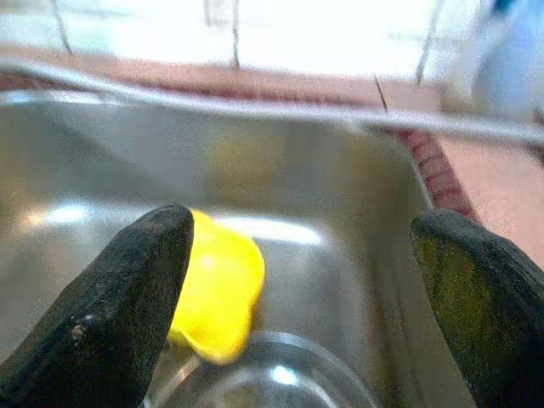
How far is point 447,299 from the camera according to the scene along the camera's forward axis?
3.24 inches

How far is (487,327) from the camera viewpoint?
68mm

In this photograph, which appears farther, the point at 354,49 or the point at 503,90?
the point at 354,49

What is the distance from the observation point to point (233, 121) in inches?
11.41

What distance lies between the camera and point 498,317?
65mm

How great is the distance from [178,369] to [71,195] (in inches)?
8.56

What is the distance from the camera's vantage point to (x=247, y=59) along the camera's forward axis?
1.130 feet

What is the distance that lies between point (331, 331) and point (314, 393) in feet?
0.169

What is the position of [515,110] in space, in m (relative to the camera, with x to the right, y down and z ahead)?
(0.177, -0.065, 0.245)

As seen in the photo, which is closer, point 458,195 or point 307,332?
point 458,195

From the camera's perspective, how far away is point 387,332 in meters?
0.241

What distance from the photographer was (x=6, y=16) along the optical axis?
1.126 feet

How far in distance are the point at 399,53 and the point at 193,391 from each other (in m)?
0.341

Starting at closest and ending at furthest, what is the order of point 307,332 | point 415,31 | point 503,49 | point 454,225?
point 454,225
point 503,49
point 307,332
point 415,31

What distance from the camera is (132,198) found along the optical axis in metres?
0.354

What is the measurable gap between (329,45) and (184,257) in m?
0.301

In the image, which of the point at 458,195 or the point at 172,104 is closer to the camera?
the point at 458,195

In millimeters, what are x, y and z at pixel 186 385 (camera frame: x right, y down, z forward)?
(-60, 130, 237)

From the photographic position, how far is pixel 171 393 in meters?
0.231

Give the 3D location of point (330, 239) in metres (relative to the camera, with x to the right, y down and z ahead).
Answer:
(0.056, 0.037, 0.327)

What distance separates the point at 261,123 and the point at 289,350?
0.183m

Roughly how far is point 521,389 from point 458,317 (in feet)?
0.061

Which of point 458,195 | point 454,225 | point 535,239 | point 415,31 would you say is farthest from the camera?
point 415,31
